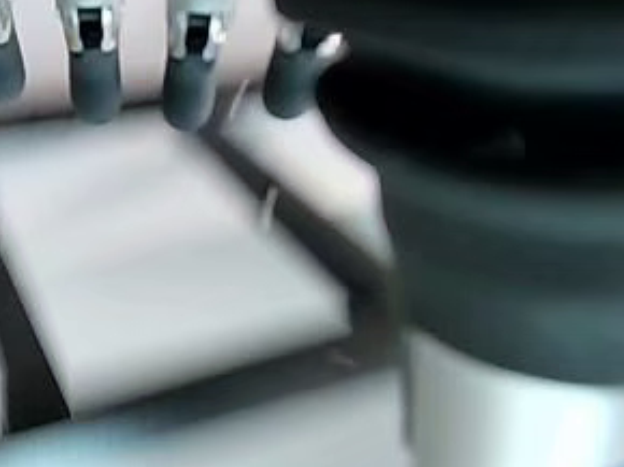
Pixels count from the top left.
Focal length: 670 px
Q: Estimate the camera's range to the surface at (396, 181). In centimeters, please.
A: 6.9
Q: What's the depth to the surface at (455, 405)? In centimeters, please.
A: 8.7
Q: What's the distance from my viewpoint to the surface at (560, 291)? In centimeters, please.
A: 7.0
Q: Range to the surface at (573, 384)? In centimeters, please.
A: 7.5
